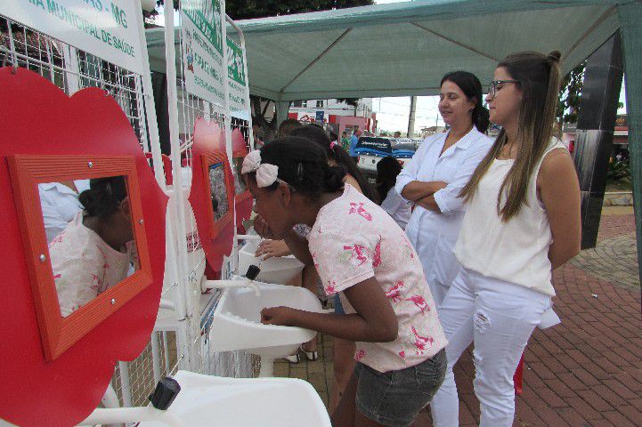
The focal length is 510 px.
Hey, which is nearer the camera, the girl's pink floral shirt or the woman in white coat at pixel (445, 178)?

the girl's pink floral shirt

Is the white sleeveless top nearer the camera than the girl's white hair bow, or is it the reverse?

the girl's white hair bow

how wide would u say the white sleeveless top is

0.41 meters

